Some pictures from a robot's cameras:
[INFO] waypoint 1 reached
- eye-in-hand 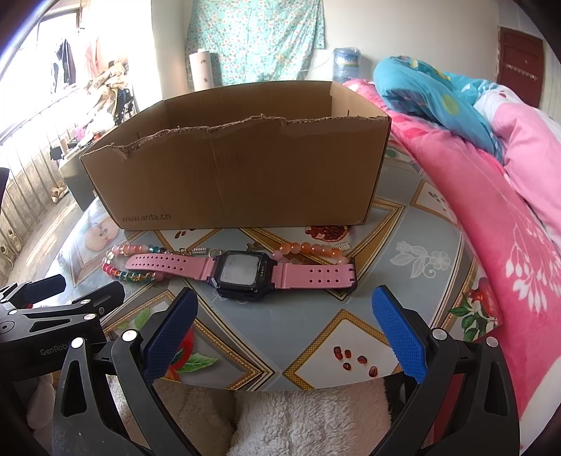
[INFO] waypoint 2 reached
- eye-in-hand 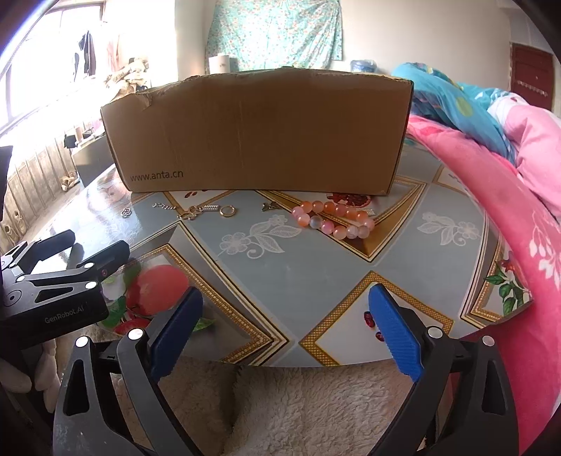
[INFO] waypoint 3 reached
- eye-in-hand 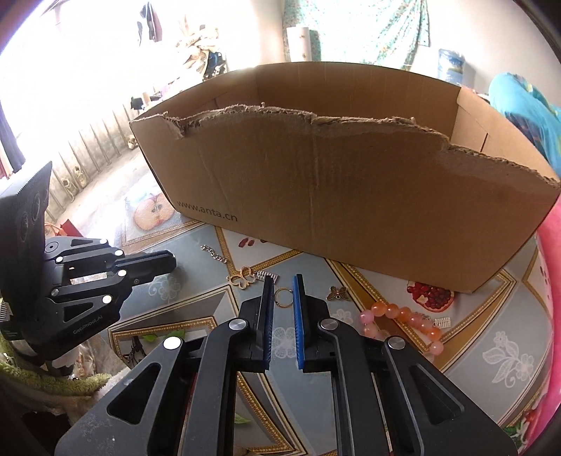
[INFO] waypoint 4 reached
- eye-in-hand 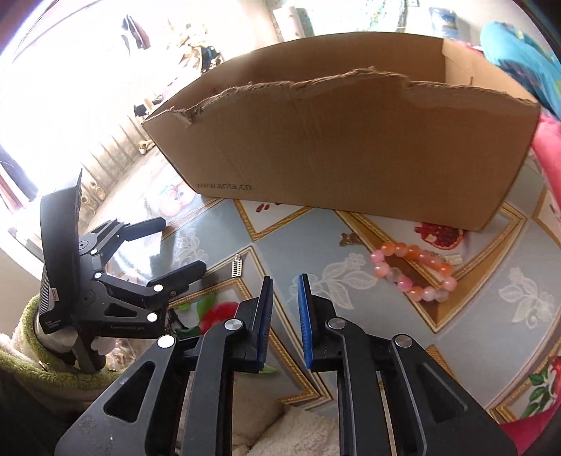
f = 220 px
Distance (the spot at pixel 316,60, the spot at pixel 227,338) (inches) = 14
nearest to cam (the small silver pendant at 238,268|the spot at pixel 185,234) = small silver pendant at 238,268
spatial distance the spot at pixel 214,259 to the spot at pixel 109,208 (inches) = 86
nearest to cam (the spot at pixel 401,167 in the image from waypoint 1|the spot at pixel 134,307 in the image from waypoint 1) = spot at pixel 134,307 in the image from waypoint 1
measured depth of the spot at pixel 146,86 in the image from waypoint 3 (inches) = 59
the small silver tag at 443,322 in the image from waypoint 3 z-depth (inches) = 4
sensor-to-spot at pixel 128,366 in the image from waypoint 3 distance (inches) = 4
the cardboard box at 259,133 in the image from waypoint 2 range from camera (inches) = 6
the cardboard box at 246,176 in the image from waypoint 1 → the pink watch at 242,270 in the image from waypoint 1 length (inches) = 3
